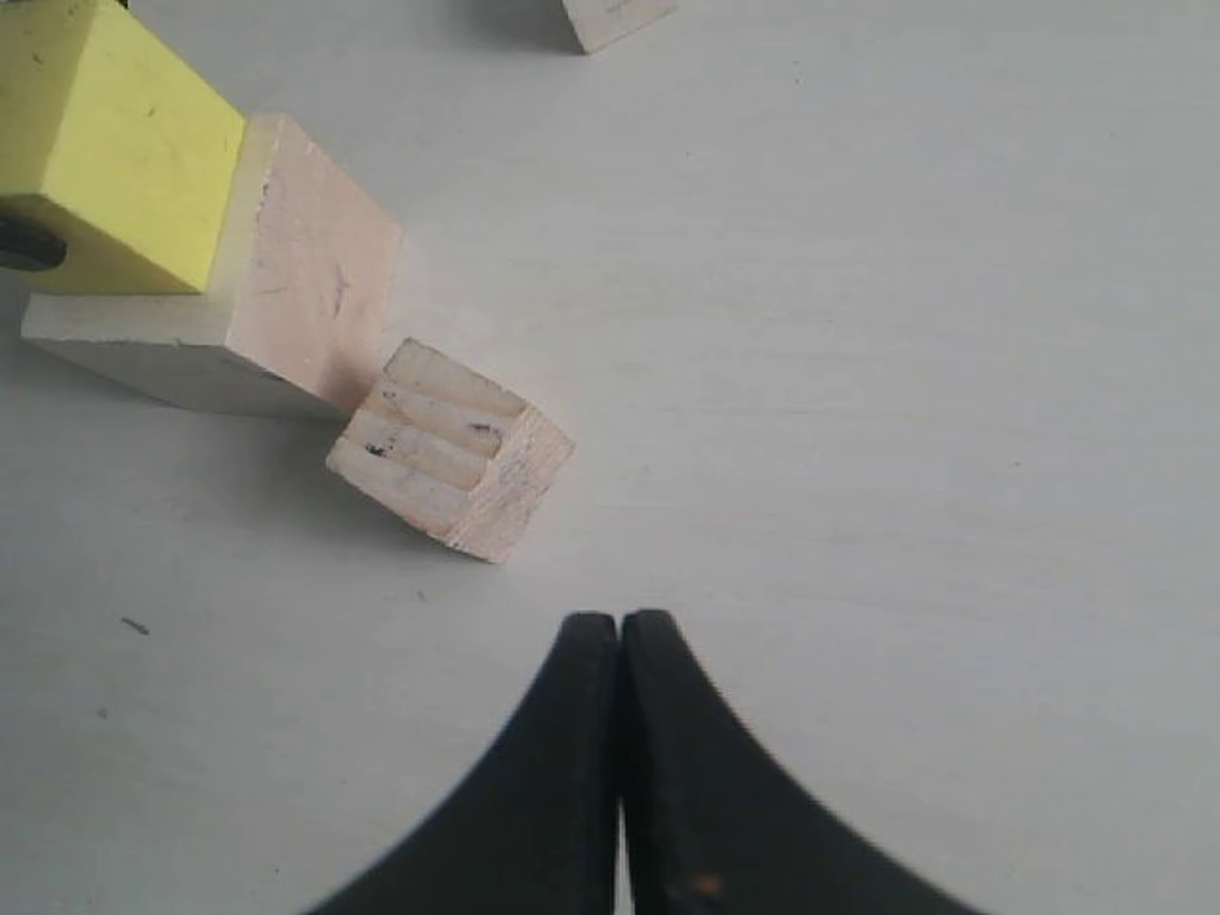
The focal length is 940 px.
Q1. So in this shot, is the smallest pale cube at (460, 456) right or left of the yellow cube at (121, 147)?
A1. right

Q2. To get the yellow cube at (121, 147) onto the smallest pale cube at (460, 456), is the required image direction down or up?
A2. down

Q3. is the smallest pale cube at (460, 456) more than 10 cm across
Answer yes or no.
A3. No

